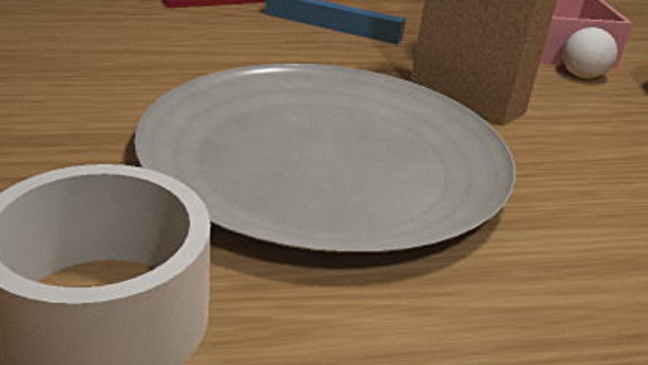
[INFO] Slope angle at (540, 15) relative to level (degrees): 89°
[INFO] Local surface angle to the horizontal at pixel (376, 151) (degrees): 0°
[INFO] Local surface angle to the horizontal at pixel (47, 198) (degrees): 90°
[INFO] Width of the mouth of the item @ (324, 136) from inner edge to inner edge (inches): 9 in
